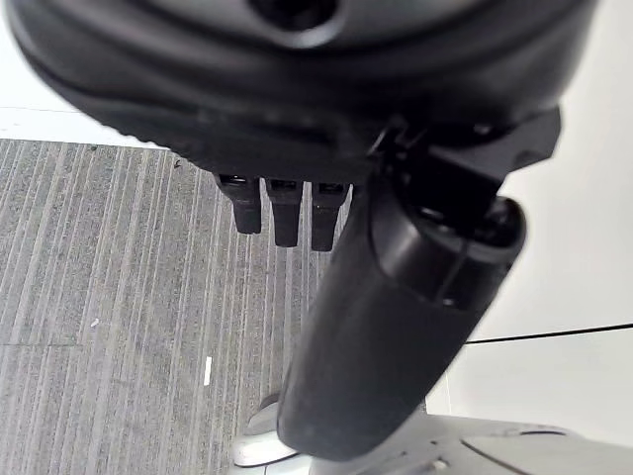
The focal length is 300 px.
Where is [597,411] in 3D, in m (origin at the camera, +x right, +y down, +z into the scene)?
(0.242, 0.147, 0.265)

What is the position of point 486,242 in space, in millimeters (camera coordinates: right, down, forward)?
(27, -1, 52)

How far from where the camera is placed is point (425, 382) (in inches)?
2.44

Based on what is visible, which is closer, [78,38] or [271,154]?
[78,38]

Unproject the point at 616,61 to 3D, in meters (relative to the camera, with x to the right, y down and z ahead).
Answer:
(0.251, -0.162, 0.255)

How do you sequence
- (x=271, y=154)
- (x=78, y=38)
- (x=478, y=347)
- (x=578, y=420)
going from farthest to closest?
1. (x=478, y=347)
2. (x=578, y=420)
3. (x=271, y=154)
4. (x=78, y=38)

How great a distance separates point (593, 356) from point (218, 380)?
1.911 feet

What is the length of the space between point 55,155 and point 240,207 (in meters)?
0.80

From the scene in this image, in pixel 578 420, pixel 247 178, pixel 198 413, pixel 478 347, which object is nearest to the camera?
pixel 247 178

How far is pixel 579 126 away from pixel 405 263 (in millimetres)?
358

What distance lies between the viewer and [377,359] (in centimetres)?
6.0

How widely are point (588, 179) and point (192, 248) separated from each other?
2.172ft

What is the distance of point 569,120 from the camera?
304 mm

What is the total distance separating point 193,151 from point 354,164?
3.5 cm

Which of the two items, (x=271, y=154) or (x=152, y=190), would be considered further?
(x=152, y=190)

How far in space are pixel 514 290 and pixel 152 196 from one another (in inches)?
28.16

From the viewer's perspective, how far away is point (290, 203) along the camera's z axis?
0.403 feet

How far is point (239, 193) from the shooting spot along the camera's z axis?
0.12m

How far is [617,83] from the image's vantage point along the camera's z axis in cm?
25.4

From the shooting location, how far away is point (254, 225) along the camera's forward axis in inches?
5.80

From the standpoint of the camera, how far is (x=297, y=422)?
0.267ft

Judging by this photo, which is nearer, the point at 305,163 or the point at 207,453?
the point at 305,163

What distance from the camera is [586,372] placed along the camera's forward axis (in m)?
0.28
